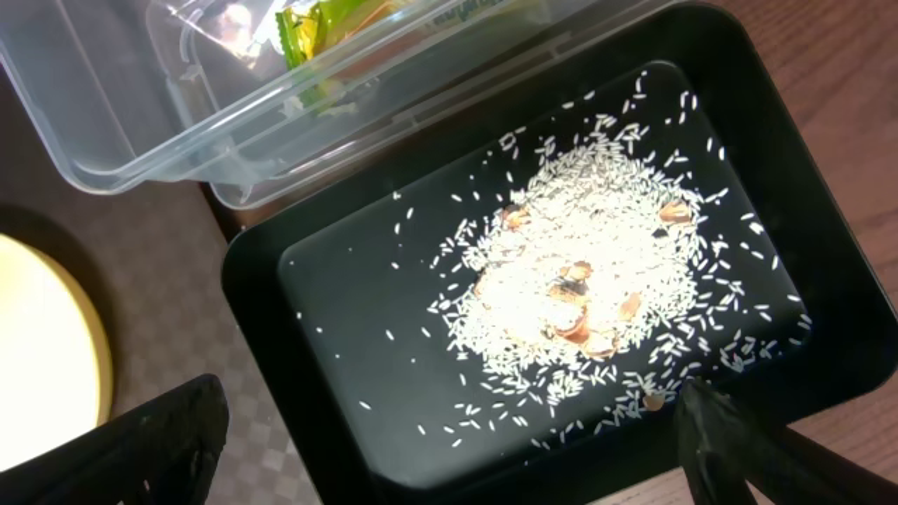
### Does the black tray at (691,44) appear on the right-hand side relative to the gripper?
Yes.

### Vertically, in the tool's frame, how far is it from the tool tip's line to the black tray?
Up 7.1 centimetres.

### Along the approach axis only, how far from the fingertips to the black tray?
16.6 centimetres.

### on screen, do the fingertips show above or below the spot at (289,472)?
Above.

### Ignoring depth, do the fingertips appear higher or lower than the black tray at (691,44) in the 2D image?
Lower.

